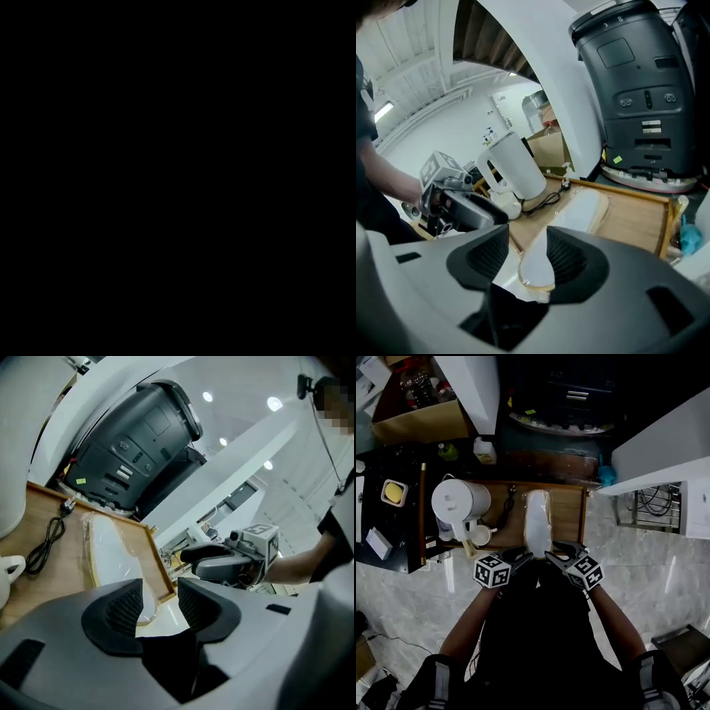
Measured from the camera, is the surface at [222, 475] farther than the black machine @ [135, 438]?
Yep
Measured from the camera, is the surface at [223, 455] farther than the yellow sticker @ [80, 482]?
Yep
Measured from the camera, is the surface at [234, 558] farther than the surface at [228, 460]?
Nope
Measured from the camera, is the surface at [145, 575] farther than the surface at [246, 507]?
Nope
